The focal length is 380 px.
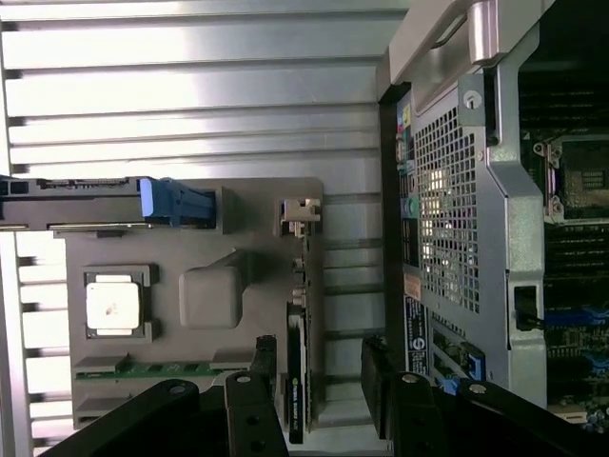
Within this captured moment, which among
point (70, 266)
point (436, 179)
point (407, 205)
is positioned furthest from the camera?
point (70, 266)

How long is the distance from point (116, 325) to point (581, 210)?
1.309 feet

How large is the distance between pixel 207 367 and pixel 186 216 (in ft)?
0.49

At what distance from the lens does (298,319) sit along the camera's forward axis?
0.25m

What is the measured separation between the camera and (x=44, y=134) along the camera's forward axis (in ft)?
1.06

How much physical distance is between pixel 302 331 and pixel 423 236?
0.353 ft

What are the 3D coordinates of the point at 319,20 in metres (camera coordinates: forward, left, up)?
(0.323, -0.013, 0.184)

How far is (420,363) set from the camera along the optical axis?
1.037 feet

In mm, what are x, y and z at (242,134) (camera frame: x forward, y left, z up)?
(325, 53, 85)

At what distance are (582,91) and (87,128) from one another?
42.3cm

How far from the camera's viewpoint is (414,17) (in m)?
0.22

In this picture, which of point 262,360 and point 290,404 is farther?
point 290,404

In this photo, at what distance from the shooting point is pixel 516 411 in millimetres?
88

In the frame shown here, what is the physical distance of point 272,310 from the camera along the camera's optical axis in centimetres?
32.4

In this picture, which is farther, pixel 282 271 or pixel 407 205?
pixel 282 271

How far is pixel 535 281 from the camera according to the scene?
16.3 centimetres

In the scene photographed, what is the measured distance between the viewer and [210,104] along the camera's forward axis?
1.062ft

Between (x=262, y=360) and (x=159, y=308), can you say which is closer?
(x=262, y=360)

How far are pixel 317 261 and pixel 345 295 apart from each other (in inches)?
1.58

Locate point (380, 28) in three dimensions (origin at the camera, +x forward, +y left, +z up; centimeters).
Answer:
(32.3, -6.7, 17.8)

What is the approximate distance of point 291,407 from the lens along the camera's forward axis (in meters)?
0.25

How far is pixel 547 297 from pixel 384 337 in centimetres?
14.1

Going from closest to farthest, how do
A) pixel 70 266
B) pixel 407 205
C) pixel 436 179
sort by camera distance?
1. pixel 436 179
2. pixel 407 205
3. pixel 70 266
